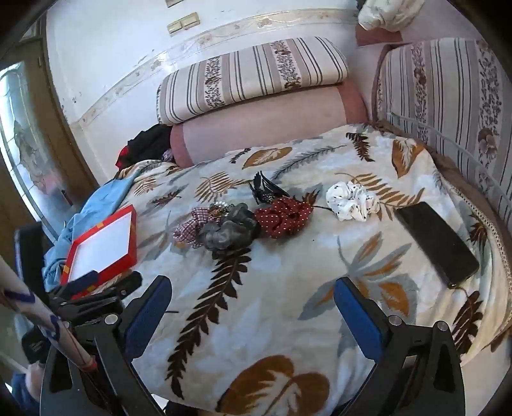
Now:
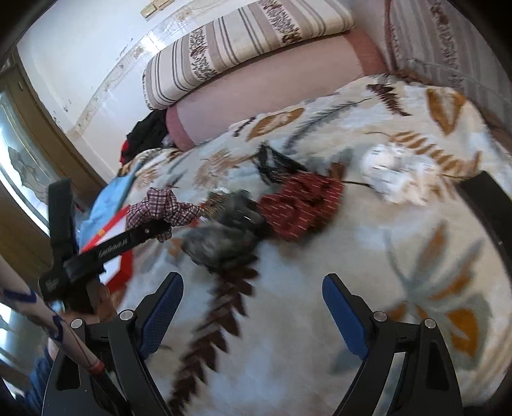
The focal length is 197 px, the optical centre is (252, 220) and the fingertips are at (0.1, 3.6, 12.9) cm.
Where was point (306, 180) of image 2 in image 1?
[288, 201]
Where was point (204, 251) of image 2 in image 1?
[219, 240]
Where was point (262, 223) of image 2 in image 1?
[257, 226]
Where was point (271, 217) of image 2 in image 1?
[263, 222]
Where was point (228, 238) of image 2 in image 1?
[237, 231]
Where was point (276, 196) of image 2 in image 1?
[267, 209]
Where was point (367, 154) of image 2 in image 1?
[331, 188]
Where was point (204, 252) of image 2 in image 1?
[219, 240]
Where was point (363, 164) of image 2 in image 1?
[327, 194]
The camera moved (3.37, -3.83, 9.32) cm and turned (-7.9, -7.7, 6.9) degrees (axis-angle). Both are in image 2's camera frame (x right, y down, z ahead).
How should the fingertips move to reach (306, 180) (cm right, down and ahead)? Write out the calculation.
In image 1: (288, 201)
Lens distortion: too large to triangulate
Estimated depth ≈ 19.7 cm
Right of the camera ≈ 5.6 cm
Down from the camera ≈ -4.2 cm
Offset = (right, down, depth) - fingertips = (5.6, -4.2, 19.7) - (0.1, 3.6, 12.9) = (5.5, -7.8, 6.8) cm
Between the fingers? no
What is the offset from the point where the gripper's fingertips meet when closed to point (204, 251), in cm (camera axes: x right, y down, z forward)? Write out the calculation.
In image 1: (219, 240)
Lens distortion: small
With the camera's turn undone = (219, 240) rotated by (7.9, 7.7, -6.9) degrees = (247, 215)
Disparity in x = 247 - 204 = 43 px
Pixels from centre = 247 - 252 = -5 px
Depth = (focal length × move right - pixels from centre × move ahead) / disparity = (197 × 3.37 - (-5) × 9.32) / 43 = (663.89 - (-46.6)) / 43 = 710.49 / 43 = 16.5 cm
Right of the camera ≈ -4.2 cm
Down from the camera ≈ 2.7 cm
Offset = (right, down, depth) - fingertips = (-4.2, 2.7, 16.5) - (0.1, 3.6, 12.9) = (-4.3, -0.9, 3.6) cm
Between the fingers? no
